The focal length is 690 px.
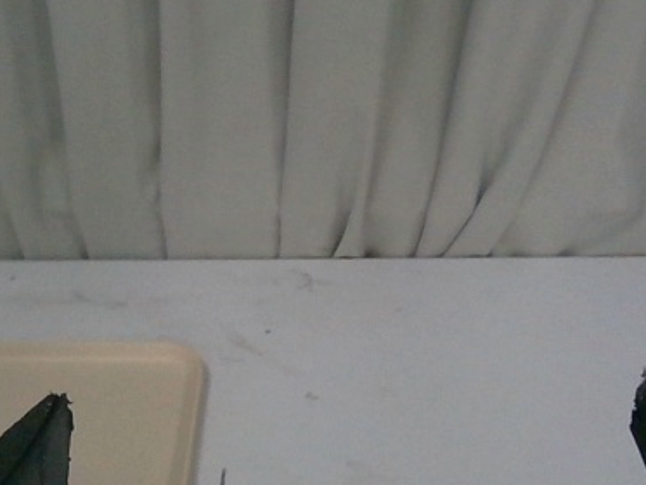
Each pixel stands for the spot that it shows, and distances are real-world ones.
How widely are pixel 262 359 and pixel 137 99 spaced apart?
0.21 metres

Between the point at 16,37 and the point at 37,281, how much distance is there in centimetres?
21.2

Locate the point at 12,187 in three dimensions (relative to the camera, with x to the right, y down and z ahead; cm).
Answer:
(-24.3, -4.3, 52.2)

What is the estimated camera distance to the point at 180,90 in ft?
1.60

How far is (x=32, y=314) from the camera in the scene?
533 millimetres

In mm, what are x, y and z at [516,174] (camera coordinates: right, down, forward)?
(151, -54, 555)

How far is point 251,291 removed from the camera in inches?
22.60

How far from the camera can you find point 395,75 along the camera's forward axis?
509 millimetres

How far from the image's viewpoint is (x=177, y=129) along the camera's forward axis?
1.658 ft

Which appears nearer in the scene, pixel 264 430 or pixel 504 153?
pixel 264 430

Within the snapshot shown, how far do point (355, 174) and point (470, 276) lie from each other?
144 millimetres

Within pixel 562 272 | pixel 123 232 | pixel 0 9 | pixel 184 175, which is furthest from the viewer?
pixel 562 272

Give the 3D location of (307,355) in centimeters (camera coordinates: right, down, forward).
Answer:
(-1.2, 8.4, 51.0)

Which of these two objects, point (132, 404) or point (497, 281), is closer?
point (132, 404)

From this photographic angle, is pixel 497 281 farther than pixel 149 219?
Yes

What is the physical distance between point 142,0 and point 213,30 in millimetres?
51

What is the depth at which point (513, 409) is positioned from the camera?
0.47 meters

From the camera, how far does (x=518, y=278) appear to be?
609 mm

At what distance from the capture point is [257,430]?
17.45 inches

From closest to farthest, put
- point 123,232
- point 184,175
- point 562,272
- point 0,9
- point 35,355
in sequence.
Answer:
1. point 0,9
2. point 35,355
3. point 184,175
4. point 123,232
5. point 562,272

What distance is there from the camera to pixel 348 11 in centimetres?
46.7

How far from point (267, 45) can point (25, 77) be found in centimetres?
17.3

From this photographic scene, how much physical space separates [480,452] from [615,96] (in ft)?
0.93
